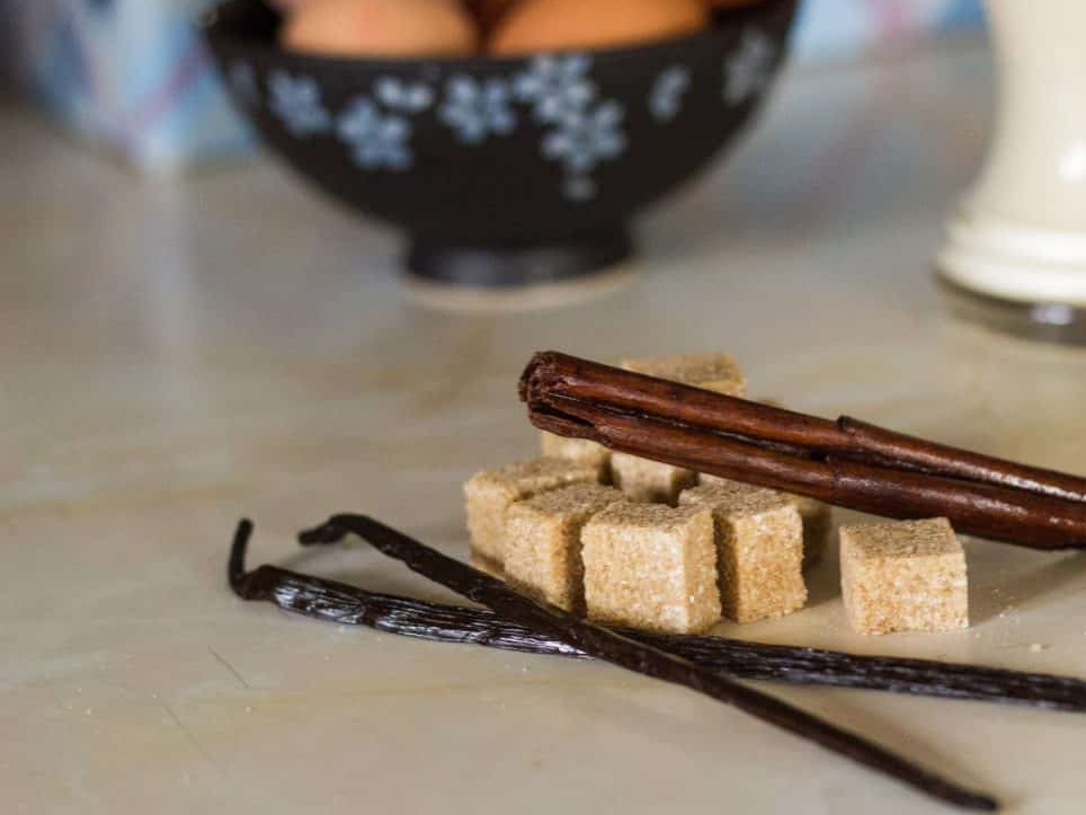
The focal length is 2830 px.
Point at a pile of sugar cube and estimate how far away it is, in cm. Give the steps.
Position in the image: (696, 537)
Endpoints: (465, 501), (964, 582)
Size in pixels = √((964 − 465)² + (582 − 501)²) = 506 px
Actual size ≈ 8.1 cm
Distance = focal length × actual size / size in pixels = 2830 × 8.1 / 506 = 45.3 cm
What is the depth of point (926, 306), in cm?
62.0
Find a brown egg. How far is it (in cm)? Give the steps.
Position in the image: (599, 14)
Endpoints: (493, 33), (702, 0)
Size in pixels = √((702 − 493)² + (33 − 0)²) = 212 px
Actual size ≈ 4.5 cm
Distance = focal length × actual size / size in pixels = 2830 × 4.5 / 212 = 60.1 cm
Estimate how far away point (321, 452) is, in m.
0.548
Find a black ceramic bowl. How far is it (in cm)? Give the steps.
Position in the image: (505, 135)
Endpoints: (261, 135), (744, 123)
Size in pixels = √((744 − 261)² + (135 − 123)²) = 483 px
Actual size ≈ 10.3 cm
Distance = focal length × actual size / size in pixels = 2830 × 10.3 / 483 = 60.3 cm
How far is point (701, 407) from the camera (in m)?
0.464
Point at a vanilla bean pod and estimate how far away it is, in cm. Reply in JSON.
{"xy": [695, 650], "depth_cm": 44.0}
